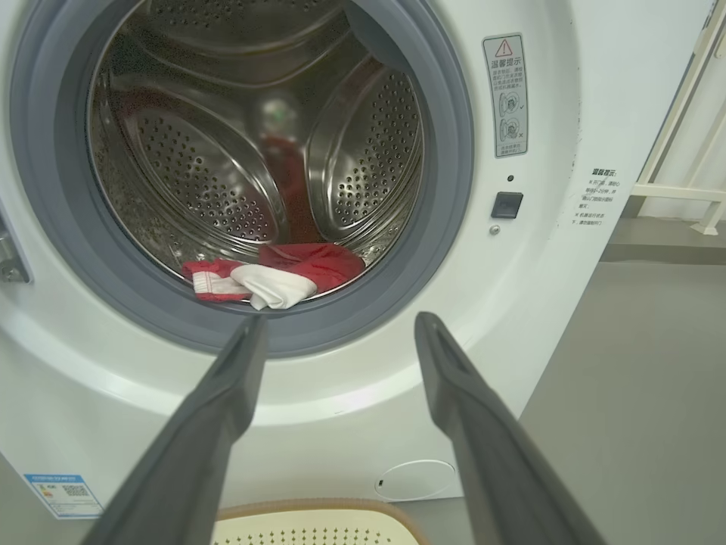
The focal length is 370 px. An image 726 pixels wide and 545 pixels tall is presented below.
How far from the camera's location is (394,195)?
68.7cm

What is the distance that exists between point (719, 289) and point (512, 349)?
54.97 inches

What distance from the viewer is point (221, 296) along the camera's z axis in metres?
0.392

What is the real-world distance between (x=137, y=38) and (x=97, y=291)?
42.9 cm

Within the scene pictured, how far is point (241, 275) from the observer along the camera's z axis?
408mm

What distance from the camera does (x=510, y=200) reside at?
0.317 m

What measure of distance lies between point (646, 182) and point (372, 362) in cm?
151.0

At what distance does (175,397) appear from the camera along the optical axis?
0.371 meters

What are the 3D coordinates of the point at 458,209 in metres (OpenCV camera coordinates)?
(0.080, -0.052, 0.312)

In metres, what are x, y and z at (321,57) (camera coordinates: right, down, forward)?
(-0.061, -0.315, 0.548)

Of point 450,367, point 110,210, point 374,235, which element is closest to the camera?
point 450,367

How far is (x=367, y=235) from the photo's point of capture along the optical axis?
70.9cm

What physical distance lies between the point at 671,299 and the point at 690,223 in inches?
25.10

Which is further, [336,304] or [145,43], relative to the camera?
[145,43]

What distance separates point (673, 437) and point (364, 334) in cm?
75.5

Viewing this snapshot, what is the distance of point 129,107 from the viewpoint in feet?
1.891

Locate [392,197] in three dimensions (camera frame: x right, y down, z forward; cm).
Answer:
(5.4, -13.5, 68.7)

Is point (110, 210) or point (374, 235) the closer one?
point (110, 210)

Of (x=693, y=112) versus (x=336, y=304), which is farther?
(x=693, y=112)

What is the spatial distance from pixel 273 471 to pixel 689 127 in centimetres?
173.0

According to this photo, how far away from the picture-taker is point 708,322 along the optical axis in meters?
1.093

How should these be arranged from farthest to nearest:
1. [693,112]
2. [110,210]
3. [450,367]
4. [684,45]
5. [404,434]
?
1. [693,112]
2. [404,434]
3. [110,210]
4. [684,45]
5. [450,367]

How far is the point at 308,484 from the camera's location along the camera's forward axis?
0.466 meters
